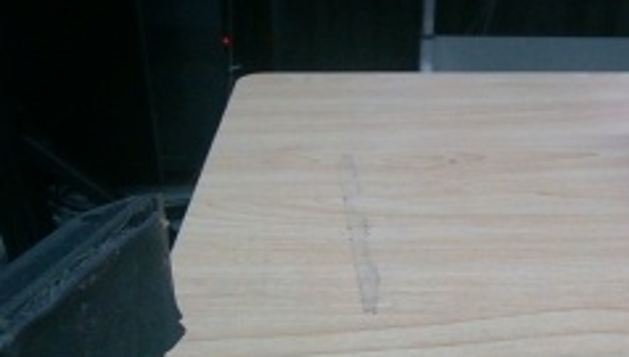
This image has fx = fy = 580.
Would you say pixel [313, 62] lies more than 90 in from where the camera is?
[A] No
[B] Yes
A
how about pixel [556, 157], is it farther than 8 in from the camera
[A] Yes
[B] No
A
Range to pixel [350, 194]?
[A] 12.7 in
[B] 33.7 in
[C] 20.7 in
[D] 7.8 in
A
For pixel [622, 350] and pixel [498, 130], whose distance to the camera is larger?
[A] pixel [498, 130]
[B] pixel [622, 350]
A
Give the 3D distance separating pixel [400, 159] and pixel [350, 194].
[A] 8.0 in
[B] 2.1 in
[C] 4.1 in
B
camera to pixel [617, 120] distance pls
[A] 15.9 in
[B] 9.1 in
A
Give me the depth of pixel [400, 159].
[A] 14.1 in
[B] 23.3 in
A
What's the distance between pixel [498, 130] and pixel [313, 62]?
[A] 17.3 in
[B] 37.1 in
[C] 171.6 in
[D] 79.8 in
B
